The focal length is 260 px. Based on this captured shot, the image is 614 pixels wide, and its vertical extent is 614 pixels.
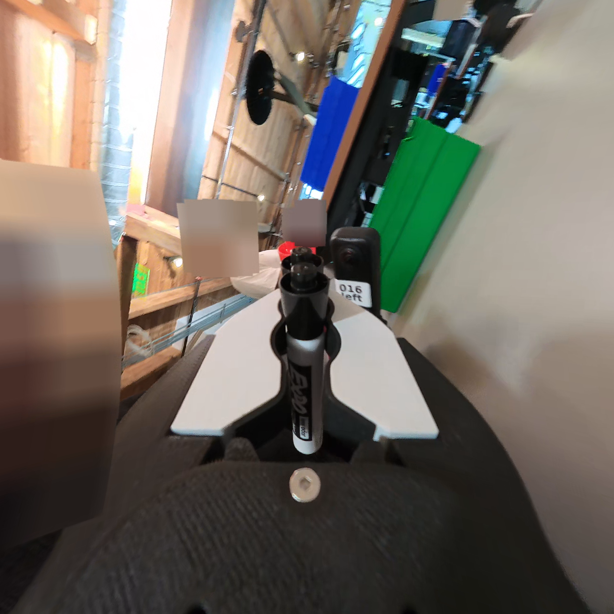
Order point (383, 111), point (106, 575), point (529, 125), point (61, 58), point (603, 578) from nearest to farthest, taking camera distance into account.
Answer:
point (106, 575)
point (603, 578)
point (529, 125)
point (383, 111)
point (61, 58)

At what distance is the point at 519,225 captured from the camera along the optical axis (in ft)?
0.590

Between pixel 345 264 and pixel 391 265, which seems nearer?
pixel 345 264

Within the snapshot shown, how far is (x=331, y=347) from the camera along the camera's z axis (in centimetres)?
10.7

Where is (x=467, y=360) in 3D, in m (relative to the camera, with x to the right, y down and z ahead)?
(0.108, 0.036, 0.173)

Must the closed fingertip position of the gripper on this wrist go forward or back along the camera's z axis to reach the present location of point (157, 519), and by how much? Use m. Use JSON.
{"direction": "back", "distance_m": 0.101}

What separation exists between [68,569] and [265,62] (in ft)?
7.596

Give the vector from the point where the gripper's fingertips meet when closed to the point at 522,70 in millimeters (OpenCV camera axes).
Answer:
(269, -289, 176)

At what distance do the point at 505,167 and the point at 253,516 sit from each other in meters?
0.329

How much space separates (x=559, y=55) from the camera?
0.233 m

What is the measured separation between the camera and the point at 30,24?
1.720m

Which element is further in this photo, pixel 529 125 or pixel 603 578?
pixel 529 125

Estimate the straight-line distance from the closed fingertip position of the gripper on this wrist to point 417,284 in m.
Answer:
0.293

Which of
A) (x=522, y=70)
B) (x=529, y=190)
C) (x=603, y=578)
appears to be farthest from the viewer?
(x=522, y=70)

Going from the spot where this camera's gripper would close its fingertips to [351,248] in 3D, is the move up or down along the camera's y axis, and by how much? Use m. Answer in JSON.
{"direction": "up", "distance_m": 0.047}

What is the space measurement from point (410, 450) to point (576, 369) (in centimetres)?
8.8

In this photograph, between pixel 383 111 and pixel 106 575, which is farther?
pixel 383 111

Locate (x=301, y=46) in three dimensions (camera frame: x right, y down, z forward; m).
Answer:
(-0.108, -4.744, 4.698)

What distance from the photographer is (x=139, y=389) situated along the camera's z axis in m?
4.050

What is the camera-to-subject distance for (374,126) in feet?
2.376

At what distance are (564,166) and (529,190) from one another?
0.029m

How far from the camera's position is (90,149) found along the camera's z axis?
70.30 inches

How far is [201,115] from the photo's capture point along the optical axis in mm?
2211

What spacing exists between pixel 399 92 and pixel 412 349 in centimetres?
109.4

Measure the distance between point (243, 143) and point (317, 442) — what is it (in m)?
4.832

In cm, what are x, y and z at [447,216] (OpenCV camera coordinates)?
(20.6, -13.2, 37.7)

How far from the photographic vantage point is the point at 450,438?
63 mm
